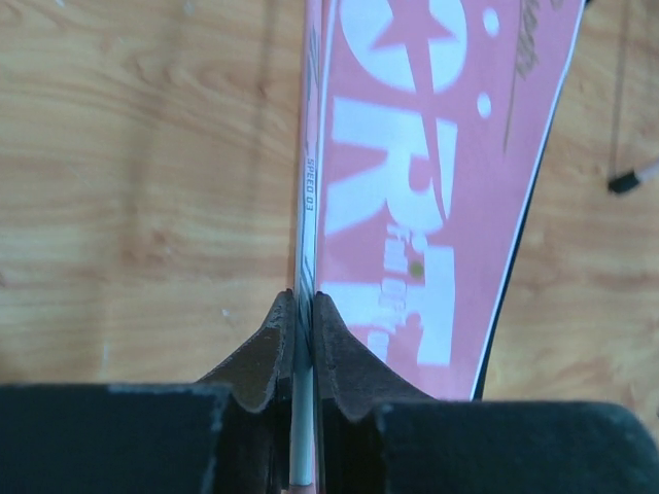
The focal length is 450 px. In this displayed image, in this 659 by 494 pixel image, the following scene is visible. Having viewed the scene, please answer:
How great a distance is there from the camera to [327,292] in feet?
0.918

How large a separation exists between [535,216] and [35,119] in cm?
38.9

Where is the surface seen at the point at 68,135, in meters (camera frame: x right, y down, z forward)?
(-0.132, -0.056, 0.217)

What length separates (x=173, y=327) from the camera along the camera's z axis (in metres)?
0.249

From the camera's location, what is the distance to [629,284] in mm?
505

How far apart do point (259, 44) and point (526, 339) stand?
0.338 m

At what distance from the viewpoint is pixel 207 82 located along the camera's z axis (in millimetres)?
252

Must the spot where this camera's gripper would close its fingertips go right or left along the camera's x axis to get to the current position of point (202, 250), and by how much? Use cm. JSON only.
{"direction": "left", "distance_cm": 6.6}

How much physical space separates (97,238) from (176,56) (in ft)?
0.357

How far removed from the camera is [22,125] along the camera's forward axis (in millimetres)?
207

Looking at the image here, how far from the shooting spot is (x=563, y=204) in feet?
1.422

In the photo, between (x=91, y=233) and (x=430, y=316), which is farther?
(x=430, y=316)

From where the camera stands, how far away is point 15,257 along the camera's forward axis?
20.8cm

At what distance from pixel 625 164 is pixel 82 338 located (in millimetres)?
535

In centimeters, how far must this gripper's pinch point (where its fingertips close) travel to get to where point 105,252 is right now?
13.7

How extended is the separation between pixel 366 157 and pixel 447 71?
0.094 metres

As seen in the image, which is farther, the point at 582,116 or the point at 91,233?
the point at 582,116

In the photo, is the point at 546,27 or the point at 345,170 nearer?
the point at 345,170

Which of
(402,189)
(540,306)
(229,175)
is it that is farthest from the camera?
(540,306)

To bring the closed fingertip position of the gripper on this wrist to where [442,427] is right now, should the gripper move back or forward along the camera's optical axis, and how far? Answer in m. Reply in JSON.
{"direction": "back", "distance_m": 0.116}

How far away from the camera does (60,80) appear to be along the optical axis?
0.214 metres

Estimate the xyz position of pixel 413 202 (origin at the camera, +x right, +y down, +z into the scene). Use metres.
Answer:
(0.058, -0.031, 0.312)

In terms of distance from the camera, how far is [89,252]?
225 millimetres

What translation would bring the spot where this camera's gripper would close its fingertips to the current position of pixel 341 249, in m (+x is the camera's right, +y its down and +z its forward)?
(0.015, -0.017, 0.136)

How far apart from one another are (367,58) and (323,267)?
0.451ft

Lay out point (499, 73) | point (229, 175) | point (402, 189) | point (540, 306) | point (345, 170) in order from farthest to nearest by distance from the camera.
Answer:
point (540, 306), point (499, 73), point (402, 189), point (345, 170), point (229, 175)

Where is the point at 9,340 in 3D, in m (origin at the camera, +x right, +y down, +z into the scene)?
(-0.157, 0.046, 0.208)
